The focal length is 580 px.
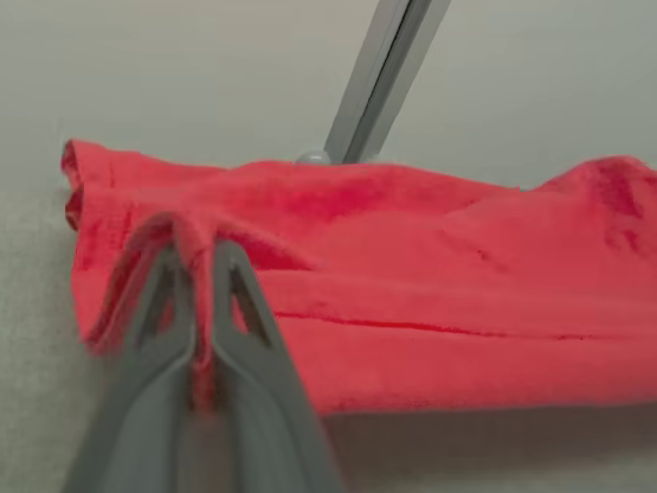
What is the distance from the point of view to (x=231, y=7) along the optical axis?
0.48m

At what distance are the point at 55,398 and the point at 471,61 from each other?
522 mm

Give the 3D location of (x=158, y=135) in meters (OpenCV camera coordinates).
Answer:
(-0.161, -0.105, 0.534)

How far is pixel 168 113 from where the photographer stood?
523 millimetres

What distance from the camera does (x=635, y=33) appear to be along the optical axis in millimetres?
605

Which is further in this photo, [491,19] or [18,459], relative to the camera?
[491,19]

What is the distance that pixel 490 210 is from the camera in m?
0.27

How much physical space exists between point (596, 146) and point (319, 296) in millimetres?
602

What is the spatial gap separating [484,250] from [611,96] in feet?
1.56

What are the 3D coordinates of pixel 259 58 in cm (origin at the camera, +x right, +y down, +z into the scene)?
(-6.1, -16.8, 51.4)

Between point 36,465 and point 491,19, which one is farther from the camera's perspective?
point 491,19

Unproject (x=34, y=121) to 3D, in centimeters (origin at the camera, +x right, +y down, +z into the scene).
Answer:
(-26.5, -11.4, 48.9)

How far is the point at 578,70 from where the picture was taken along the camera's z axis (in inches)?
24.33

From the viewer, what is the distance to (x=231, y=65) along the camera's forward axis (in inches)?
20.12

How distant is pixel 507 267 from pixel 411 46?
1.145ft

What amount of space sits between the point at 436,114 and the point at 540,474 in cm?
46.4

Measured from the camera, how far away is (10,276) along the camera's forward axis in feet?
0.62

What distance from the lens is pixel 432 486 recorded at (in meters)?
0.18

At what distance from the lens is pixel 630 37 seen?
1.994 feet

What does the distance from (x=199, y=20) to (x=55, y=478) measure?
1.383 ft
